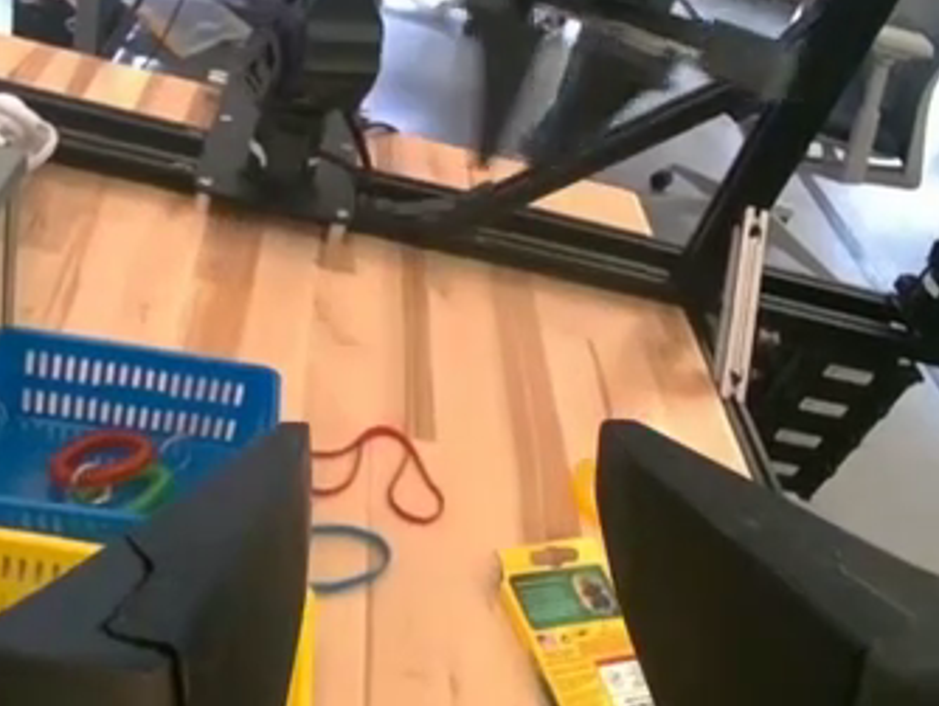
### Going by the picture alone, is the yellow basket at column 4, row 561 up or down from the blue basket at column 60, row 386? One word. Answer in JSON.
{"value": "down"}

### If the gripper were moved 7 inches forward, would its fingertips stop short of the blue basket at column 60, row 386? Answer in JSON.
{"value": true}

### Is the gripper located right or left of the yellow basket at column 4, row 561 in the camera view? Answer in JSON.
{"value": "right"}

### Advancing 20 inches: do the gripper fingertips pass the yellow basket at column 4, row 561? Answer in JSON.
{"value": true}

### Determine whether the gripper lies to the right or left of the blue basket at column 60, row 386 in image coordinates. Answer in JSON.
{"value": "right"}

